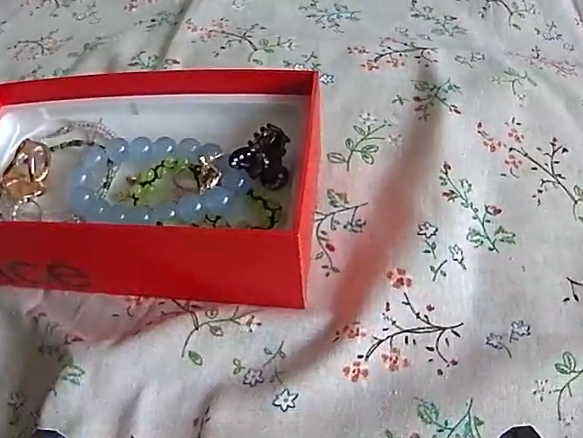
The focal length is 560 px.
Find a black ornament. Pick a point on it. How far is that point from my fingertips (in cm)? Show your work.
Where the fingertips would meet: pixel (289, 435), depth ≈ 12.9 cm
Black ornament: pixel (260, 158), depth ≈ 22.2 cm
Ahead = object depth - fingertip depth = 22.2 - 12.9 = 9.3 cm
Right of the fingertips ≈ -1.1 cm
Down from the fingertips ≈ -8.7 cm
Straight-line distance = √(ahead² + right² + down²) = √(9.3² + (-1.1)² + (-8.7)²) = 12.8 cm
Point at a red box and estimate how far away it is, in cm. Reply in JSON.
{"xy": [260, 268], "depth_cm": 21.9}
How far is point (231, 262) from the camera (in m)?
0.216
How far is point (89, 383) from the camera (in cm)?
21.9
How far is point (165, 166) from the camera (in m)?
0.236
